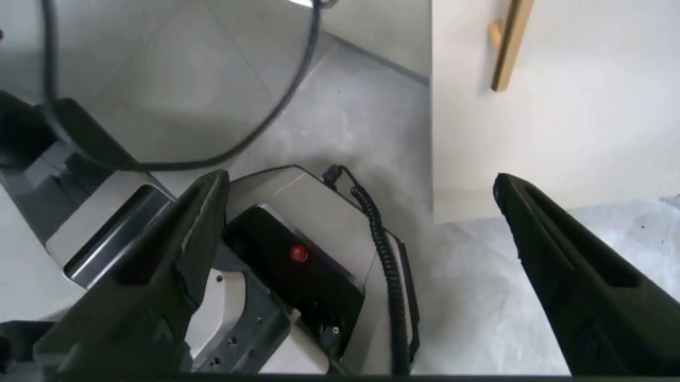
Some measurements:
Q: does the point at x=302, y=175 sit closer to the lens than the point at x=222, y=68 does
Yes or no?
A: yes
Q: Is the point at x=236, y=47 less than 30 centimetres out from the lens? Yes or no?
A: no
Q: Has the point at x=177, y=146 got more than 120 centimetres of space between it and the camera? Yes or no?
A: no
